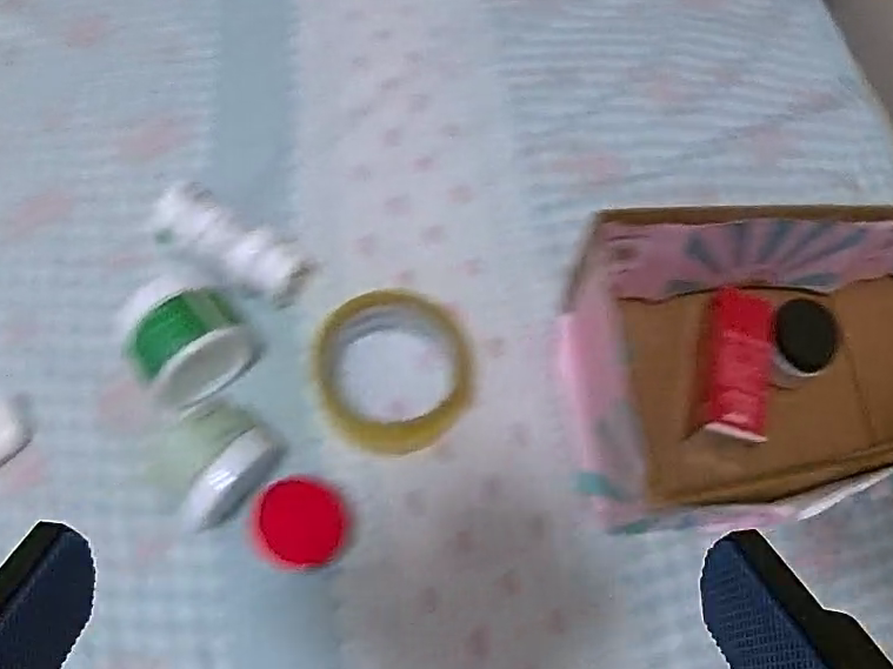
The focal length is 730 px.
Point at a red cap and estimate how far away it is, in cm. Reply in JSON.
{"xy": [301, 522], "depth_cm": 38.9}
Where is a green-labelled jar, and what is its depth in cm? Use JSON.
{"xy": [181, 341], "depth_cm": 40.6}
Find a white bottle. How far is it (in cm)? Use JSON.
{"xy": [231, 236], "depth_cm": 46.0}
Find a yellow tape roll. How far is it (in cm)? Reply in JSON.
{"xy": [395, 372], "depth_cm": 46.6}
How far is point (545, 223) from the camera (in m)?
0.514
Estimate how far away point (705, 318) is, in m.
0.463
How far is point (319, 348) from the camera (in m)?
0.437
